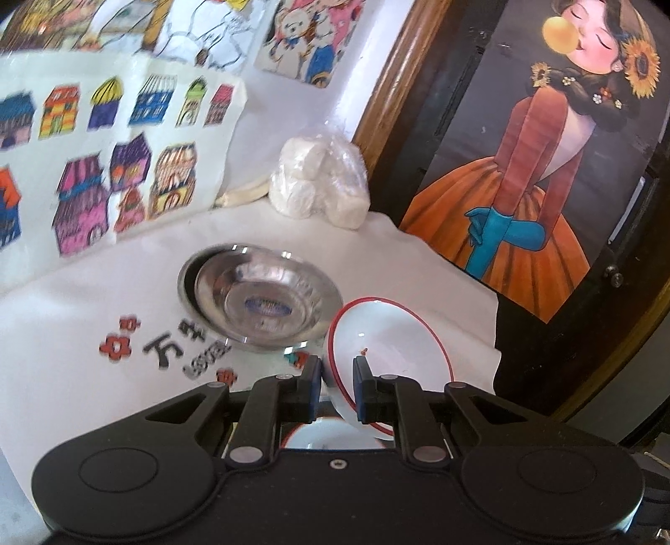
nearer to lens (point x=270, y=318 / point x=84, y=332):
Point x=84, y=332
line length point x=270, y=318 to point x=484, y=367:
12.0 in
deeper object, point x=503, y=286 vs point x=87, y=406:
Point x=503, y=286
